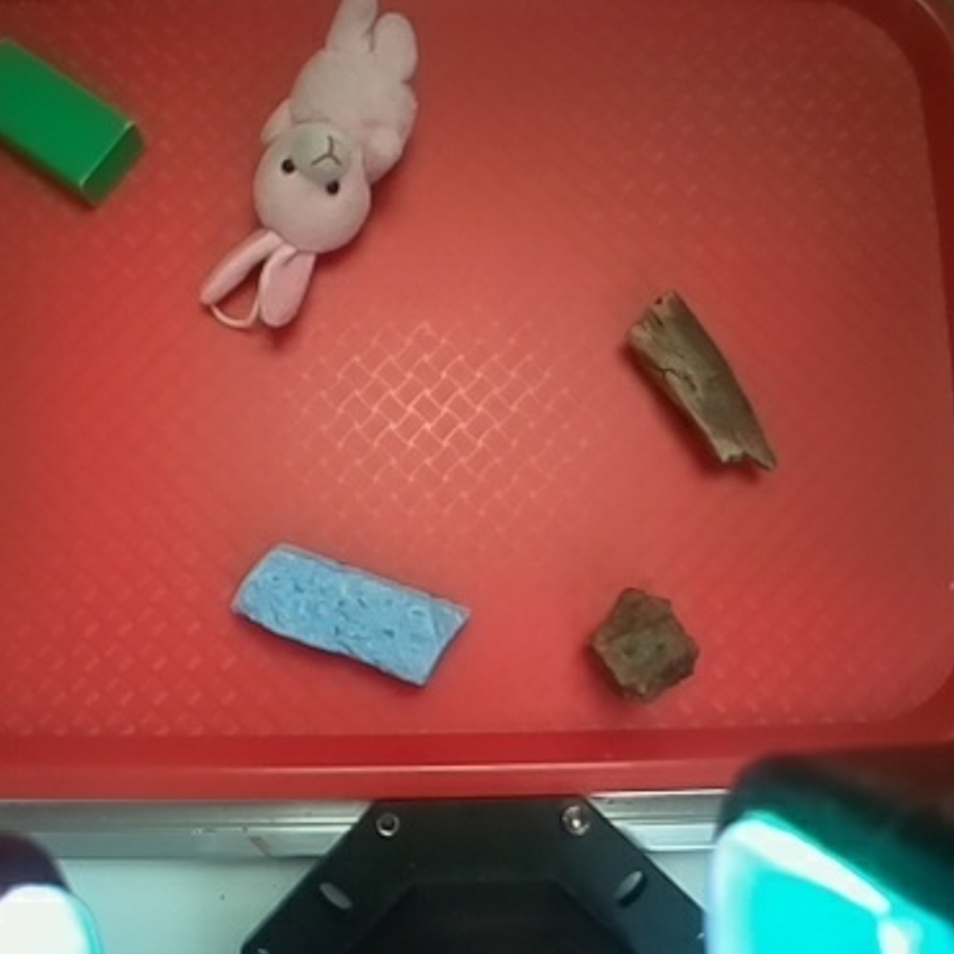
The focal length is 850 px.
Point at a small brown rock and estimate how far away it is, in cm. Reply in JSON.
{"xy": [643, 640], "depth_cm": 27.0}
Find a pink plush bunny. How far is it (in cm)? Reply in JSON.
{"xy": [318, 168], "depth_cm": 26.2}
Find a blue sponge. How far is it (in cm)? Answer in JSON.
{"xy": [349, 614], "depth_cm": 27.0}
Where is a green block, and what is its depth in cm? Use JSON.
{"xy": [47, 119], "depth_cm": 27.3}
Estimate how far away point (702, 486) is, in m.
0.286
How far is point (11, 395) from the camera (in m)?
0.282
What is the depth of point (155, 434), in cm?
28.3
